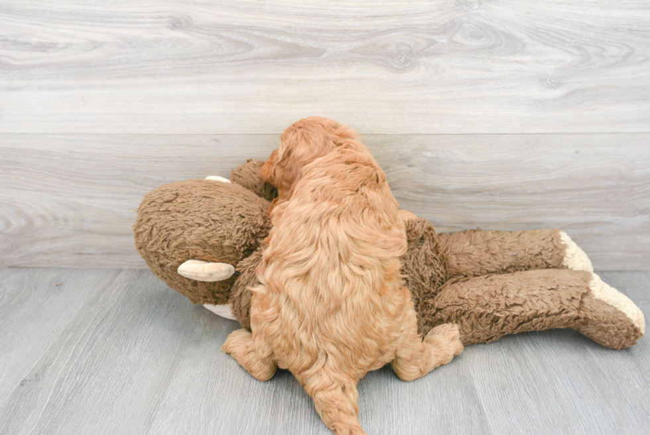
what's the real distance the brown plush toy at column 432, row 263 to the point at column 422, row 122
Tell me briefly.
Around 189 mm.
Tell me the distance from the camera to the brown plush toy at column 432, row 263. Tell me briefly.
Roughly 663 mm.
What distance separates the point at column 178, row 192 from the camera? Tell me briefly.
Estimated at 641 mm.
